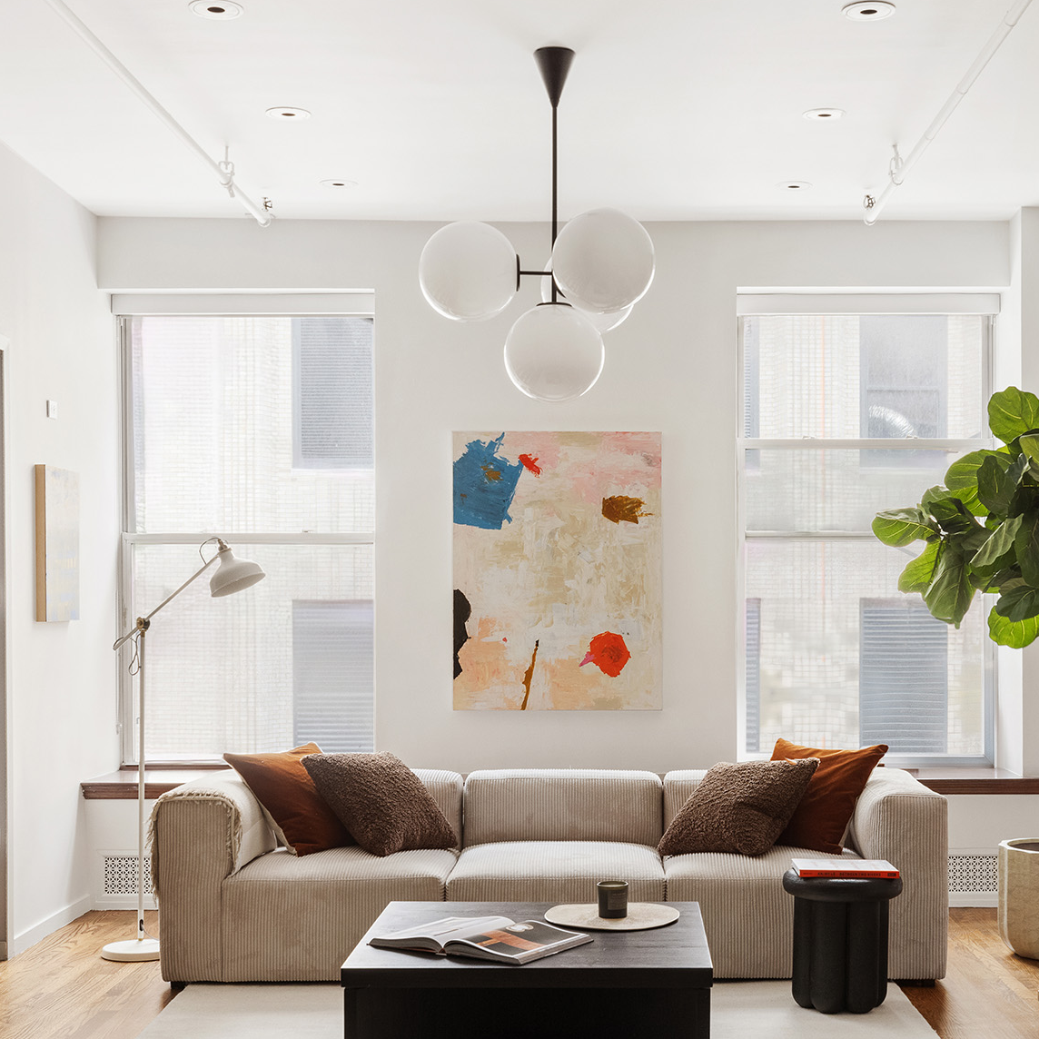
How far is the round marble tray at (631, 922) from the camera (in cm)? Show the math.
Edges: (544, 918), (680, 915)
True span ≈ 35.1 cm
Apparent span = √((680 − 544)² + (918 − 915)²) = 136 px
Focal length ≈ 1420 px
Distance = focal length × true span / apparent span = 1420 × 35.1 / 136 = 366.5 cm
